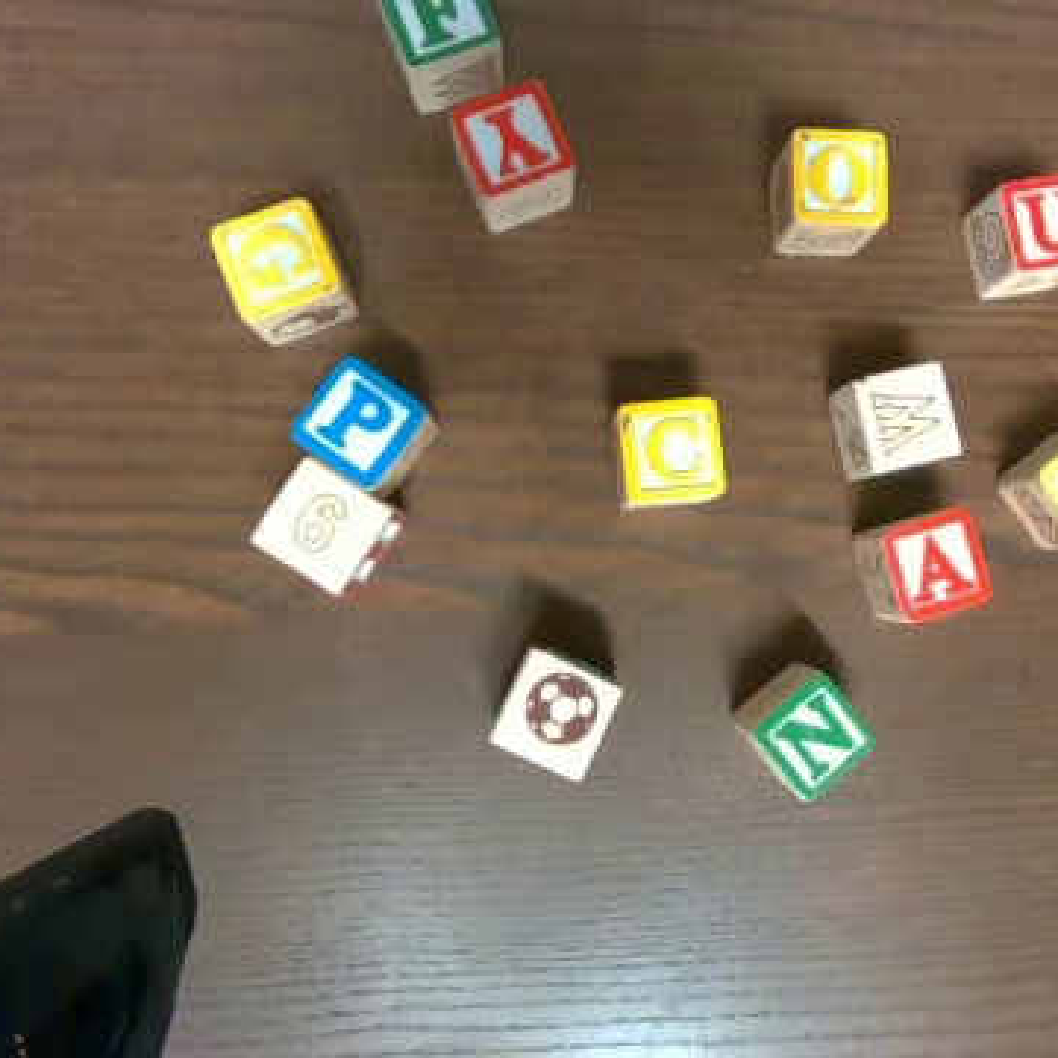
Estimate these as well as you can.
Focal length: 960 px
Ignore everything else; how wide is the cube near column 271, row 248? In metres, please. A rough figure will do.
0.03
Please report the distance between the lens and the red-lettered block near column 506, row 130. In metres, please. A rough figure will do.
0.29
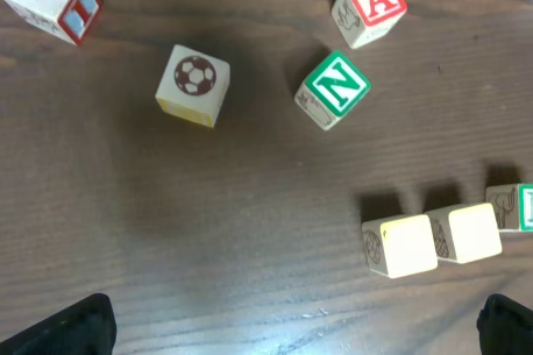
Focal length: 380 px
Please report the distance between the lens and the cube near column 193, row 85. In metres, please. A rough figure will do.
0.19
